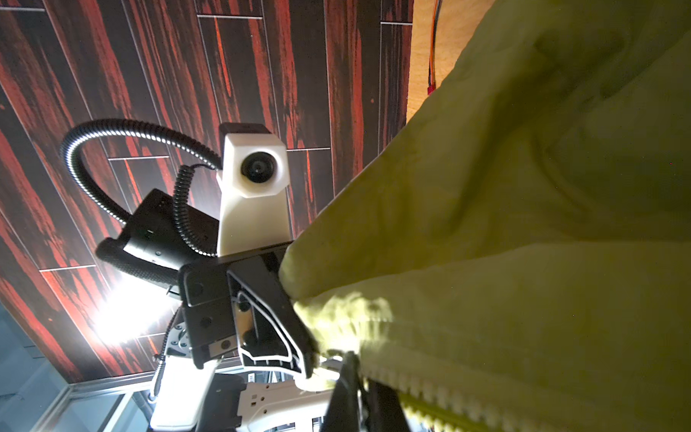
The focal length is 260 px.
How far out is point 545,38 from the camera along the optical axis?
0.519 ft

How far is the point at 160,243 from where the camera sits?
8.37 inches

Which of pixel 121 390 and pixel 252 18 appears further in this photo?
pixel 121 390

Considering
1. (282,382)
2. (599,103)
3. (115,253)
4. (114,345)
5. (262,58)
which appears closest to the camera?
(599,103)

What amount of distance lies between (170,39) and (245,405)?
60.5 cm

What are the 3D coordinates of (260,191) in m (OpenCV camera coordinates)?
(-0.052, -0.014, 0.164)

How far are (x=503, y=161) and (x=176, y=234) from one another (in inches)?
10.11

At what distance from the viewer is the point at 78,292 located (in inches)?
26.02

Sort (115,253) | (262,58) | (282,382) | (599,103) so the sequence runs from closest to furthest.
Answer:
(599,103), (115,253), (282,382), (262,58)

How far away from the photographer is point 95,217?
1.945 ft

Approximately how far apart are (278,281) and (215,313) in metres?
0.053

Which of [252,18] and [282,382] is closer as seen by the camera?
[282,382]

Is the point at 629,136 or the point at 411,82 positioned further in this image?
the point at 411,82

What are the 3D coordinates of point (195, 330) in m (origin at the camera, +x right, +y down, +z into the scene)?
(-0.094, 0.067, 0.166)

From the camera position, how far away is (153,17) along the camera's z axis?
46.9cm

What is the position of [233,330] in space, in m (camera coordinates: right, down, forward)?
(-0.074, 0.072, 0.175)

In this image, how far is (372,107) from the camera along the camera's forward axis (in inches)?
22.76

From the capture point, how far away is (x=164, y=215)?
0.215m

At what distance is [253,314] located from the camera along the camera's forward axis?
16.2 cm

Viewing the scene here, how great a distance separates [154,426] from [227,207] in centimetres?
36.6

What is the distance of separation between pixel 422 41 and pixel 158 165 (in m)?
0.569

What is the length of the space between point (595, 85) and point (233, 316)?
0.264 metres

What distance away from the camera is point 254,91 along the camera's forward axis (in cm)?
53.4
